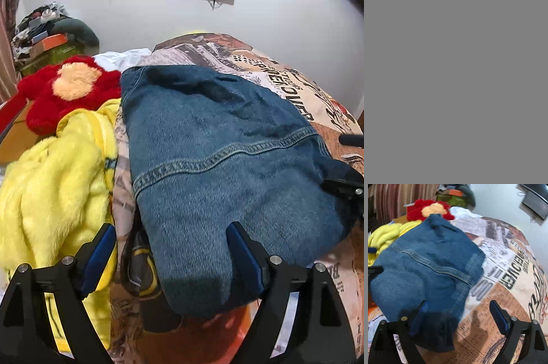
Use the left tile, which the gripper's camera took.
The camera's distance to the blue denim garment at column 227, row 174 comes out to 0.135 m.
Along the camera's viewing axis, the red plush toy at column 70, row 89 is 0.281 m out.
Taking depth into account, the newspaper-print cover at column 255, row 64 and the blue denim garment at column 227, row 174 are 0.521 m apart.
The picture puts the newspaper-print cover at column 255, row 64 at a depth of 0.430 m.
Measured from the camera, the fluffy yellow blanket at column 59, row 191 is 0.118 m away.
